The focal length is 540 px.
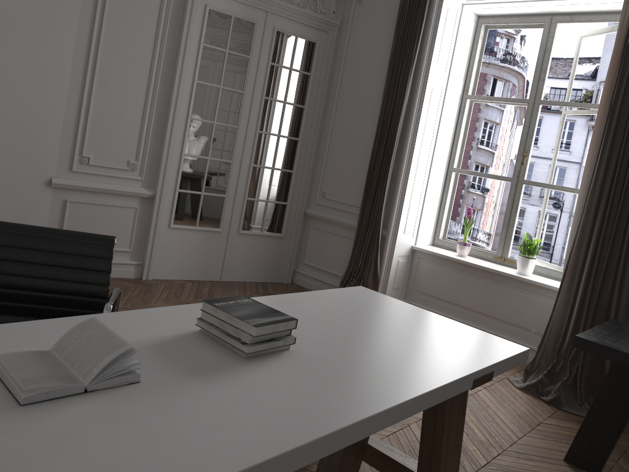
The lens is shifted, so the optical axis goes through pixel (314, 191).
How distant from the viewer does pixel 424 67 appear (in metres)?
4.92

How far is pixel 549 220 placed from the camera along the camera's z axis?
753 centimetres

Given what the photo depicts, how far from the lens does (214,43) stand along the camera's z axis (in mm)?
4917

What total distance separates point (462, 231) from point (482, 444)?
5402 mm

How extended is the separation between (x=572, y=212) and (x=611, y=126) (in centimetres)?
387

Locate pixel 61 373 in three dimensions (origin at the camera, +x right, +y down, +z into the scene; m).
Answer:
(-0.59, 0.43, 1.27)

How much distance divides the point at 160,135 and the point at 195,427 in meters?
3.94

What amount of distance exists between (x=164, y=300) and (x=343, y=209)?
195 cm

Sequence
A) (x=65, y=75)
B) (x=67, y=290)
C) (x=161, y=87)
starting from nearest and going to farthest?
(x=67, y=290) < (x=65, y=75) < (x=161, y=87)

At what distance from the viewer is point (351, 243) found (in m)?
5.37

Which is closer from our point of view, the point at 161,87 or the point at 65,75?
the point at 65,75

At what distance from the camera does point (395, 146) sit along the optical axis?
4.96m

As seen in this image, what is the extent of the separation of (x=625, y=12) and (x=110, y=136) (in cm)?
408

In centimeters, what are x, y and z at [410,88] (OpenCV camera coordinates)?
(86, -93, 490)

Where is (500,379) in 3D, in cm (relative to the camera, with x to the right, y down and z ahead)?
(138, 139, 402)

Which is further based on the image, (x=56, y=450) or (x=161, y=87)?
(x=161, y=87)

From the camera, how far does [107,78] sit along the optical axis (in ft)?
14.9

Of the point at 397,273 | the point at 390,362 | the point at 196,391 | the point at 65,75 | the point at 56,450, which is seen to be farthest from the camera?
the point at 397,273

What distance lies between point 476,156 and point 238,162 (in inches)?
167

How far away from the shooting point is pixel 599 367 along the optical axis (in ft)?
12.3

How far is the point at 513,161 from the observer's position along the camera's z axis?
7822mm

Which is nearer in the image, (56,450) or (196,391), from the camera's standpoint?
(56,450)

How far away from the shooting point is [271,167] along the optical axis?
542 centimetres
